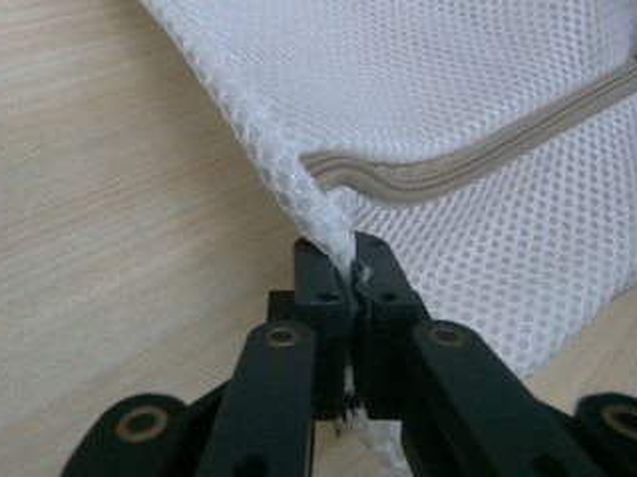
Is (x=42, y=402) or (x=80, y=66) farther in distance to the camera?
(x=80, y=66)

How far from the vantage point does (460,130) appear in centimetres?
15.8

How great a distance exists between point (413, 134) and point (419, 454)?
113 millimetres

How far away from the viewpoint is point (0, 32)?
0.131 m

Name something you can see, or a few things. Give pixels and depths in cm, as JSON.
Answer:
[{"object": "beige zipper", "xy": [478, 158], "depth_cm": 15.3}]

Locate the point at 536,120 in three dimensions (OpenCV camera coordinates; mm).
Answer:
(82, -45, 166)

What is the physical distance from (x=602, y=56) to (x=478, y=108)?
0.062m

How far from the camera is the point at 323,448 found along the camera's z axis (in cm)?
11.7

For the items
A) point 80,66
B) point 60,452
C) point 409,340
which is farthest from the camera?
point 80,66

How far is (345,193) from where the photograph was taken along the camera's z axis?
0.116m

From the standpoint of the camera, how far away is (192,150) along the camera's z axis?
13.9 centimetres

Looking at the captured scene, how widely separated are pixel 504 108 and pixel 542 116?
1.5 cm

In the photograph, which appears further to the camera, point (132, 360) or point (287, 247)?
point (287, 247)

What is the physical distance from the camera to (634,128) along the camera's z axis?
17.5 cm

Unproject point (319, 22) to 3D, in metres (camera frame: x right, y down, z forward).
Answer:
(0.000, -0.088, 0.175)

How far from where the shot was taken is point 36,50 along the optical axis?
133mm

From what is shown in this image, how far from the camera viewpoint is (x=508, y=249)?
0.140 m

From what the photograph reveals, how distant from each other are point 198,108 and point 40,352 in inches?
3.50
